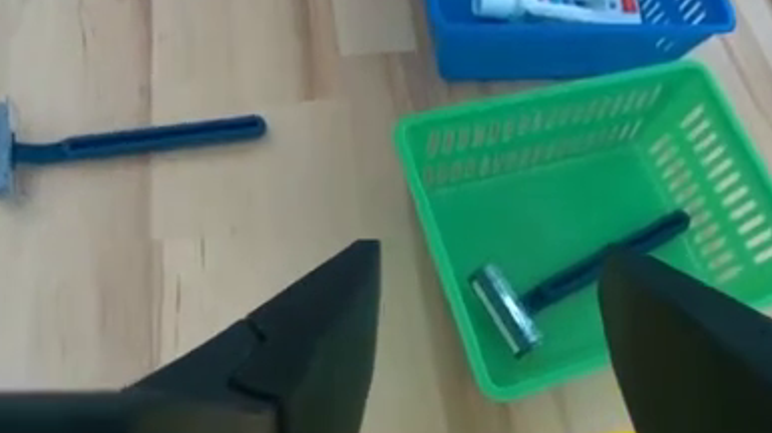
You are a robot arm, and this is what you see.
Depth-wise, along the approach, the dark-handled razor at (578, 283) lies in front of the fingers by 15 cm.
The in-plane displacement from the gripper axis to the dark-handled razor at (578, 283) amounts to 5 cm right and 10 cm down.
